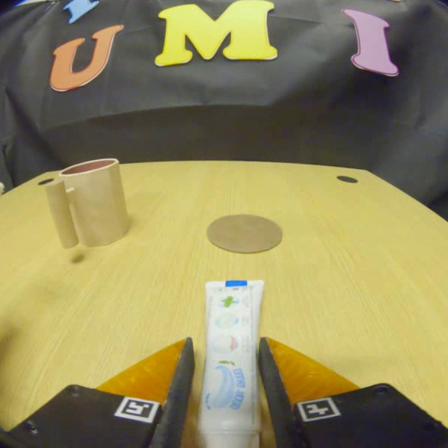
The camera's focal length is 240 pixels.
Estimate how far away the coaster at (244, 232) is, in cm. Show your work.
Real size ≈ 9.4 cm
Edges: (206, 234), (282, 234)
Size in the image = 282 − 206 = 76 px
Depth = focal length × real size / size in the image = 240 × 9.4 / 76 = 29.7 cm
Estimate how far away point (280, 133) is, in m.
0.603
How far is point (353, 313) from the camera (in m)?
0.175
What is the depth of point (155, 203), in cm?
37.7
